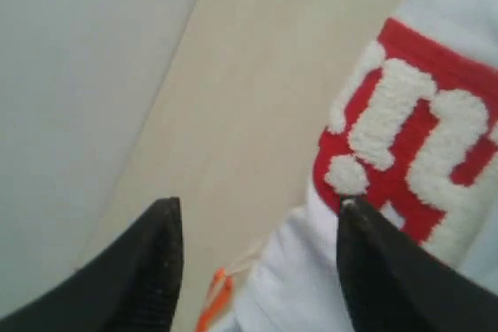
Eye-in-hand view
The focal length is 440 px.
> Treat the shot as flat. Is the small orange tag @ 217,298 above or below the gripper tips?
Below
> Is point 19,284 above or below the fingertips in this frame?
Below
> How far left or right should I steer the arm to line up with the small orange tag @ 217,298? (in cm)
Left by 2.8 cm
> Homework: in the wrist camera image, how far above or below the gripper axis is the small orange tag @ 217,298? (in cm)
Down by 17.2 cm
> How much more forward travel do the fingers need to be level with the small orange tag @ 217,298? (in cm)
Approx. 15.6 cm
